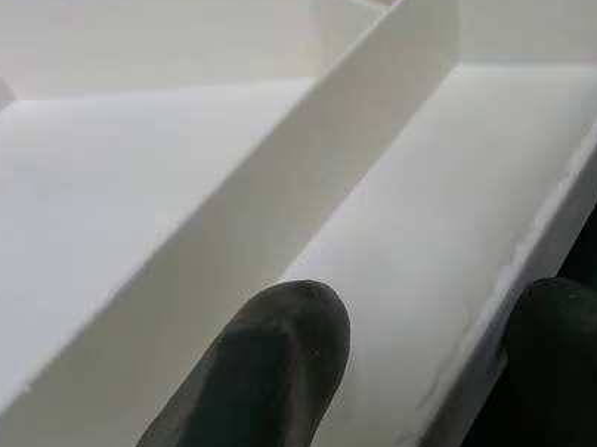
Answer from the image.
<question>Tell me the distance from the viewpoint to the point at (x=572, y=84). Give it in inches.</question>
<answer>Approximately 5.8 inches</answer>
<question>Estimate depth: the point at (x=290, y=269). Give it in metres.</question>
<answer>Approximately 0.140 metres</answer>
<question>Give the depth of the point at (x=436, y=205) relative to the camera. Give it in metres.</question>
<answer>Approximately 0.146 metres</answer>
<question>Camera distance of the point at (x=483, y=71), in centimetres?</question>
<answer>Approximately 17.1 centimetres</answer>
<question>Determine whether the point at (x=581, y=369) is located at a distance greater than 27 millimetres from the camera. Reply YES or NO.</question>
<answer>YES</answer>
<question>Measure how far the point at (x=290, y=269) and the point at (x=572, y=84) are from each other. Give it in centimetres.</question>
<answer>Approximately 8.5 centimetres</answer>
